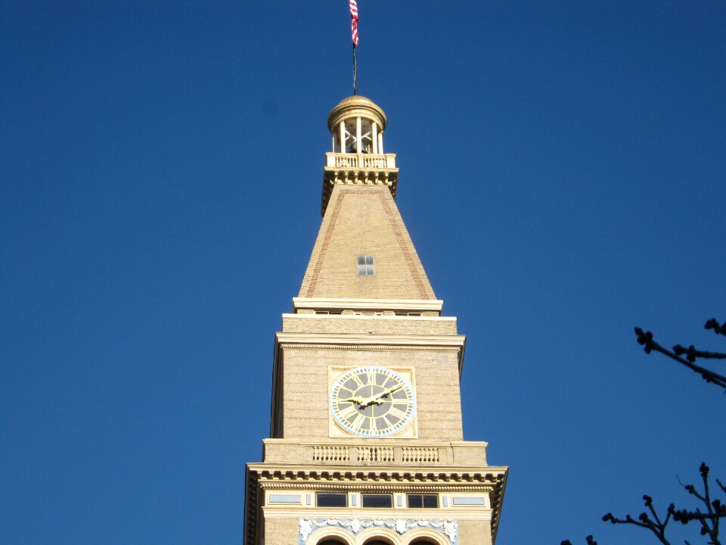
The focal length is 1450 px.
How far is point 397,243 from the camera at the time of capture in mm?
69500

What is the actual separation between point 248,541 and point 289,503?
15.9 feet

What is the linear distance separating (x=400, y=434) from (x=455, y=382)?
145 inches

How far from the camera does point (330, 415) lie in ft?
199

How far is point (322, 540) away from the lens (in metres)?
56.6

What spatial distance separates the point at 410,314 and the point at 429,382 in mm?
4385

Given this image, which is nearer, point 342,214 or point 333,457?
point 333,457

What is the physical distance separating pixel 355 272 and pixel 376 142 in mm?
12752

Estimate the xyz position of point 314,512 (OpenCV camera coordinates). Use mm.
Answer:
(-1920, 9453, 57156)

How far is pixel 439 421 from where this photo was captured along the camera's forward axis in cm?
6103

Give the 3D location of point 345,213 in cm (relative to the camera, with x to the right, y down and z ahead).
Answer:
(-84, -290, 7194)

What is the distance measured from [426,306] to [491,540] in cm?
1241

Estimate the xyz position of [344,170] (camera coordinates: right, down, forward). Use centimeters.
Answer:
(-95, -524, 7481)

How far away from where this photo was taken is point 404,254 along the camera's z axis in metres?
68.8

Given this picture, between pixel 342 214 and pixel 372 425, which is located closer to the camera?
pixel 372 425

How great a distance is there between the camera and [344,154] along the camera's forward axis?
250 ft

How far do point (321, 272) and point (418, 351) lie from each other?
22.9 feet

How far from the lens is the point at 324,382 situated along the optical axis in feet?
202

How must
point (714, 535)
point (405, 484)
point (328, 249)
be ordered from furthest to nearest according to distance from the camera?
point (328, 249) > point (405, 484) > point (714, 535)

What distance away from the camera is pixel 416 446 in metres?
59.6

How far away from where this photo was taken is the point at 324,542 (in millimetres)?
56719

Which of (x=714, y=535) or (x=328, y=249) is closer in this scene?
(x=714, y=535)

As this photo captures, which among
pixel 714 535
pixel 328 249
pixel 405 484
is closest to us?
pixel 714 535
